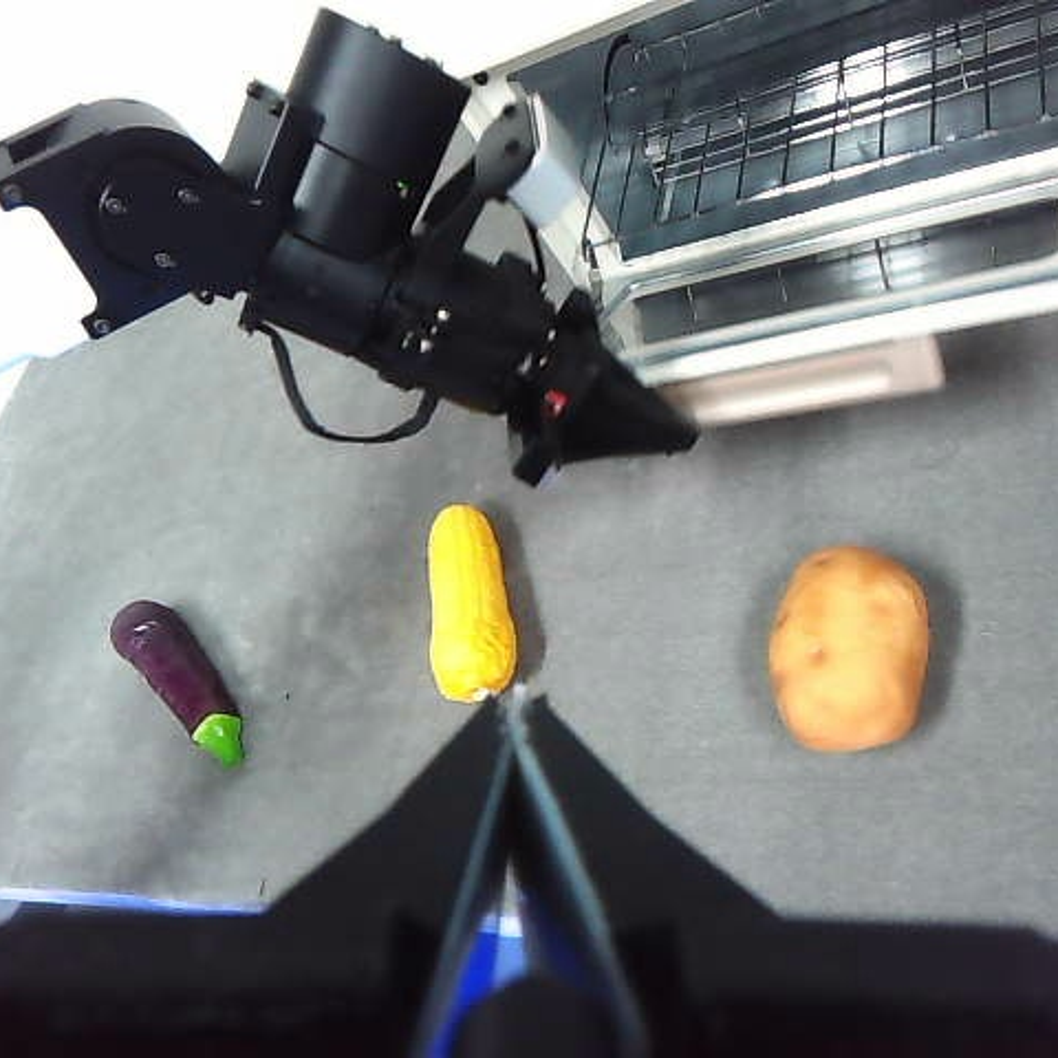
(1) In Hebrew reading order, which of the potato or the corn would be read first?
Solution: The potato
(2) If objects are stored in an array ordered by image column, with index 0 at the left, which gets index 0: the potato or the corn?
Solution: The corn
